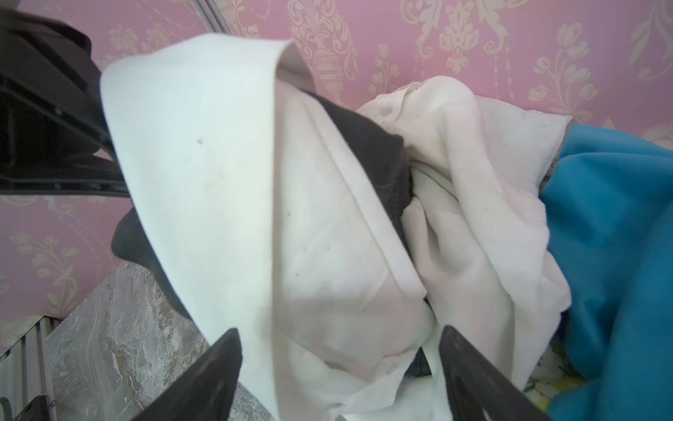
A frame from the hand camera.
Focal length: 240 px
Prompt: I need the approach-axis distance from the fingertips to the blue cloth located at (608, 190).
(A) 0.029 meters (B) 0.058 meters (C) 0.242 meters (D) 0.119 meters
Response: D

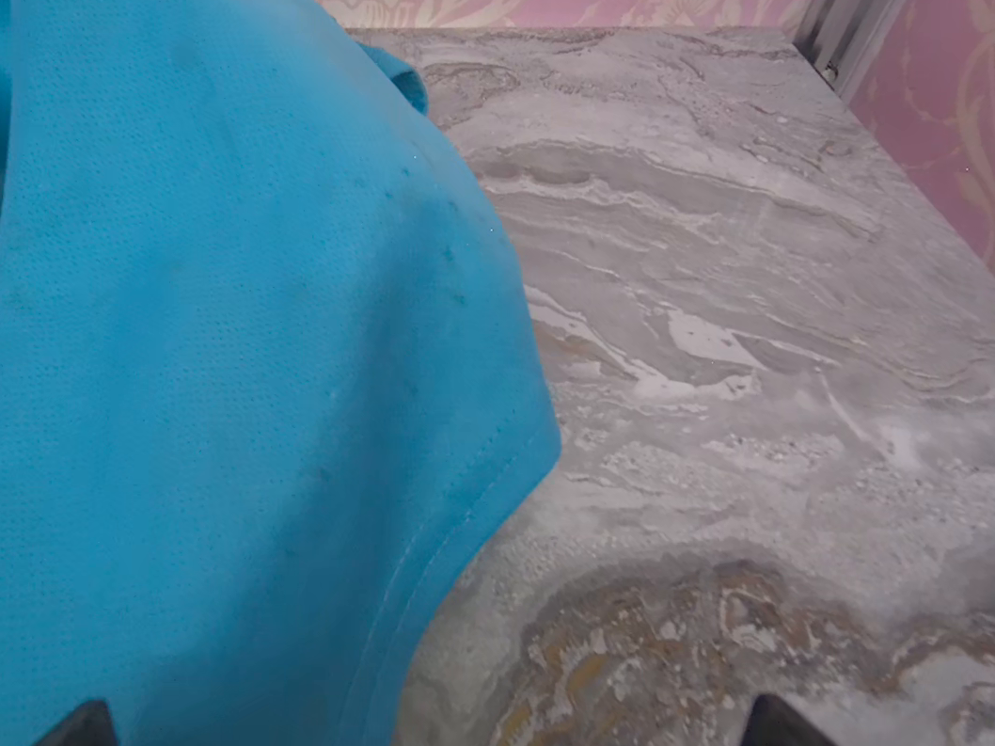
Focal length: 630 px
Prompt: I need the approach-axis distance from the fingertips to the blue cloth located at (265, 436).
(A) 0.092 meters (B) 0.046 meters
Response: B

